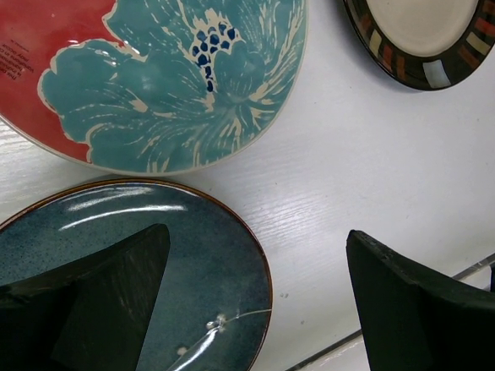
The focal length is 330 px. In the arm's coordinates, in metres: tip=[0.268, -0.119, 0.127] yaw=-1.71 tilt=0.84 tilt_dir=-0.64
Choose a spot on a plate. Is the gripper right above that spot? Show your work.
Plate: at (210, 319)
Where the gripper would land: (200, 201)
Error right in the image ≈ 0.010 m
Error up in the image ≈ -0.102 m
Image right, in the arm's axes = (cos(yaw), sin(yaw)) = (cos(-1.71), sin(-1.71)) = (-0.139, -0.990)
Image up, in the arm's axes = (-sin(yaw), cos(yaw)) = (0.990, -0.139)
Move = error right · image right + error up · image up = 0.010 · (-0.139, -0.990) + (-0.102) · (0.990, -0.139) = (-0.102, 0.004) m
Goal = tip + move = (0.268, -0.119) + (-0.102, 0.004) = (0.166, -0.115) m
Distance to move = √((-0.102)² + 0.004²) = 0.102 m
Lined up (within 0.02 m)? 0.102 ≥ 0.02, so no
